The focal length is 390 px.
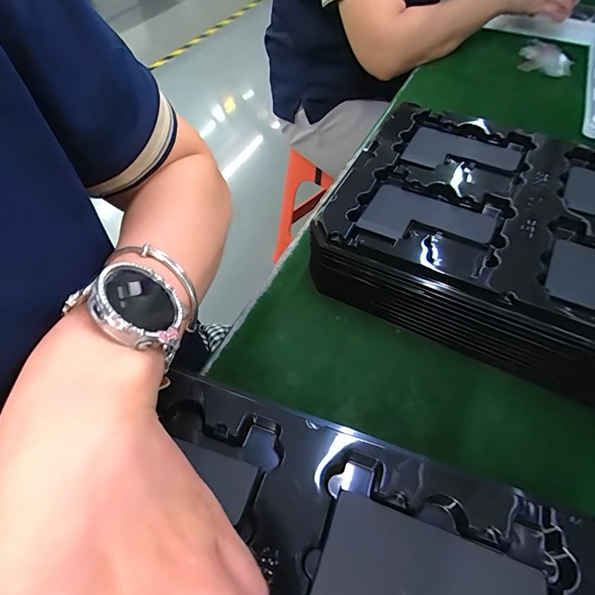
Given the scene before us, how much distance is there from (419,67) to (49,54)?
55.7 centimetres

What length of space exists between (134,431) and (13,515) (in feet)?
0.144

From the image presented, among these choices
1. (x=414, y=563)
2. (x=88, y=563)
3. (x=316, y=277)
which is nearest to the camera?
(x=88, y=563)

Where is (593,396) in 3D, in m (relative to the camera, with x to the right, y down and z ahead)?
(0.208, 0.069, 0.278)

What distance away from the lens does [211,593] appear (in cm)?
13.3

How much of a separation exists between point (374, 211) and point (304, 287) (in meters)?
0.088

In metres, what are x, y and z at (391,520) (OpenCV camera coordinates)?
(0.045, 0.108, 0.191)

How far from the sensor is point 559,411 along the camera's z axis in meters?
0.286

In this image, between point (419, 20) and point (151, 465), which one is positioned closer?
point (151, 465)

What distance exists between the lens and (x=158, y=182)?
261 mm

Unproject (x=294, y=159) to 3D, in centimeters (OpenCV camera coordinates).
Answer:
(-0.7, -34.8, 98.9)

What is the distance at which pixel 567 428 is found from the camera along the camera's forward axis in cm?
28.0

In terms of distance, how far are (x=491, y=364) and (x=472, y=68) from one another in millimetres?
513

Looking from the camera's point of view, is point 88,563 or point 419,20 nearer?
point 88,563

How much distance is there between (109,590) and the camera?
12.3cm

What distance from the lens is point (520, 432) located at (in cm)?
27.8

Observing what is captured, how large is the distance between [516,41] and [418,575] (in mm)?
858

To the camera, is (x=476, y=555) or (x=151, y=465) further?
(x=476, y=555)

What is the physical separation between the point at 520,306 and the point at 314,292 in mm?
158

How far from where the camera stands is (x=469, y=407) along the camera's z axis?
285 mm

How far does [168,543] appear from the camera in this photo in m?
0.136

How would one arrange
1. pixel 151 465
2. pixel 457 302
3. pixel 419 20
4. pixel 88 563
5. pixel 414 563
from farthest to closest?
pixel 419 20
pixel 457 302
pixel 414 563
pixel 151 465
pixel 88 563

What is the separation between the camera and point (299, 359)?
30.2 centimetres
